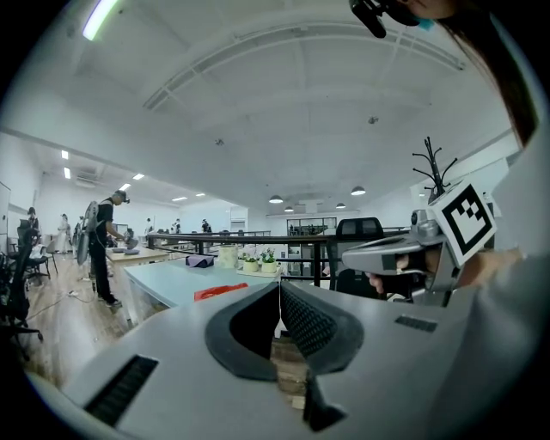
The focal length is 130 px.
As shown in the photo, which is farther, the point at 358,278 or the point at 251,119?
the point at 251,119

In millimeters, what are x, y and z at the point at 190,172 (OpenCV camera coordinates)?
(-2064, -1111, 2682)

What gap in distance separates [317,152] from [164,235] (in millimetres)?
4068

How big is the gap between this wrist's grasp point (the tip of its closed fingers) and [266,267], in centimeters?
83.7

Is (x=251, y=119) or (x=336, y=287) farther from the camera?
(x=251, y=119)

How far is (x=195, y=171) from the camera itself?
281.5cm

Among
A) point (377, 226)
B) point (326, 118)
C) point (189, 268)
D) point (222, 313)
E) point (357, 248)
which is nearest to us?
point (222, 313)

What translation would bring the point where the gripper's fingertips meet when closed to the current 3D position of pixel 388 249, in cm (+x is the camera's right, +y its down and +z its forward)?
(12.0, -1.8, 0.9)

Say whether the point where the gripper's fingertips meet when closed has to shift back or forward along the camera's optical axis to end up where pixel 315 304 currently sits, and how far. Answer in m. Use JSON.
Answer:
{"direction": "back", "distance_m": 0.039}

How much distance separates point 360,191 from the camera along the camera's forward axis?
3956mm

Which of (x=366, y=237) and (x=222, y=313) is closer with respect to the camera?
(x=222, y=313)

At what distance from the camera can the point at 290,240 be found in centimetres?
121.4

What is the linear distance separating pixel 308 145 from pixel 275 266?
3371 millimetres

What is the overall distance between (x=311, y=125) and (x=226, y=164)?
8.676 feet

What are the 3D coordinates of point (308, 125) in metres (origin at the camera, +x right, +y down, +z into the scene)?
(0.721, -2.153, 2.563)

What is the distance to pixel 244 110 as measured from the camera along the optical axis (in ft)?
7.295

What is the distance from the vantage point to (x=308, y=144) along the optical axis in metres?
3.164

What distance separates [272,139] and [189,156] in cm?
210.5

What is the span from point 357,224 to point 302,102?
259.1cm

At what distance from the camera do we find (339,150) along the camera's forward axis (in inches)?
125.42

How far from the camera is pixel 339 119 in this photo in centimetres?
227.4

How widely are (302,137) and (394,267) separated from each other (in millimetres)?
3575

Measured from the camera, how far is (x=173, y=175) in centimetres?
229.4

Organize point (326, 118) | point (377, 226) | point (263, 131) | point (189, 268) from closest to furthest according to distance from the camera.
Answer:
point (377, 226) → point (189, 268) → point (326, 118) → point (263, 131)

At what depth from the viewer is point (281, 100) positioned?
2.015 metres

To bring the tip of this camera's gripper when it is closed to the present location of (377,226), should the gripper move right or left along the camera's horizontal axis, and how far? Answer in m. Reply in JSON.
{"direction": "right", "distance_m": 0.735}

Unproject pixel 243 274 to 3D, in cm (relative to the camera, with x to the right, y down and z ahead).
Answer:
(-24.6, 41.8, 90.8)
